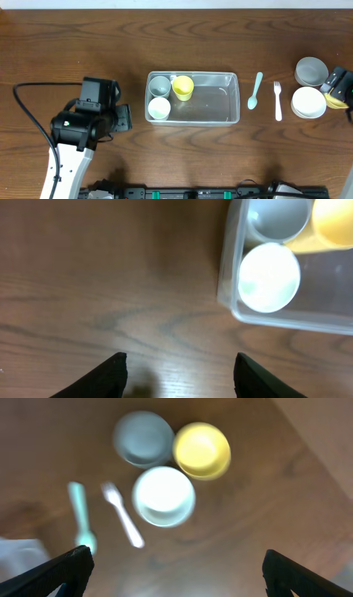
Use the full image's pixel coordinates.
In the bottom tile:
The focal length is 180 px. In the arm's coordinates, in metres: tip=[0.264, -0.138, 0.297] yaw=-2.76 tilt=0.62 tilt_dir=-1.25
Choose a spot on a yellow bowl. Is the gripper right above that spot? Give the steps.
Yellow bowl: pixel (201, 448)
Where the gripper would land: (168, 538)
Error right in the picture ≈ 0.073 m
Error up in the picture ≈ 0.207 m
Picture right, in the arm's axes = (cos(yaw), sin(yaw)) = (cos(-2.76), sin(-2.76)) = (-0.928, -0.372)
Picture up, in the arm's axes = (-sin(yaw), cos(yaw)) = (0.372, -0.928)
Move = error right × picture right + error up × picture up = 0.073 × (-0.928, -0.372) + 0.207 × (0.372, -0.928) = (0.009, -0.219) m
Goal = tip + move = (0.264, -0.138) + (0.009, -0.219) = (0.273, -0.357) m
Distance to move = √(0.009² + (-0.219)²) = 0.219 m
Lined up (within 0.02 m)? 0.219 ≥ 0.02, so no
